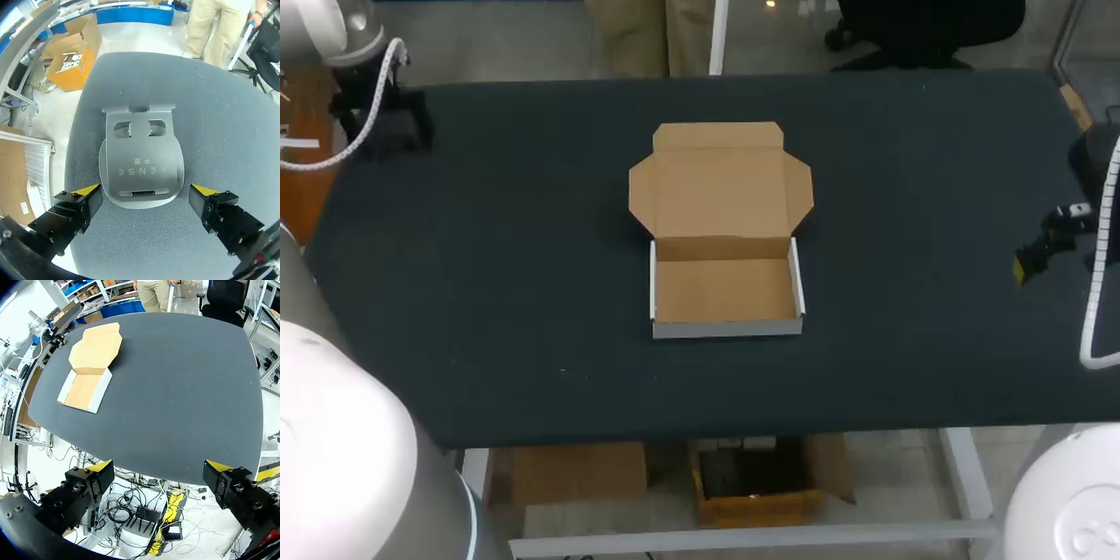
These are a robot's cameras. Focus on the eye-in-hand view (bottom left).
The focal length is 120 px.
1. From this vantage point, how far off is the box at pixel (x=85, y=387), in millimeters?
418 mm
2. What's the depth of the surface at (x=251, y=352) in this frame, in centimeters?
27.1 cm
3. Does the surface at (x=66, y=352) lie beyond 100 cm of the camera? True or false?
false
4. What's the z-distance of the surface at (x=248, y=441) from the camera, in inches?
8.9 in
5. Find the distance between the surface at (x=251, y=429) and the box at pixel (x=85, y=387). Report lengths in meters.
0.555 m
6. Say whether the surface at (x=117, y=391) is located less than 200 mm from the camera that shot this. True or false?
false
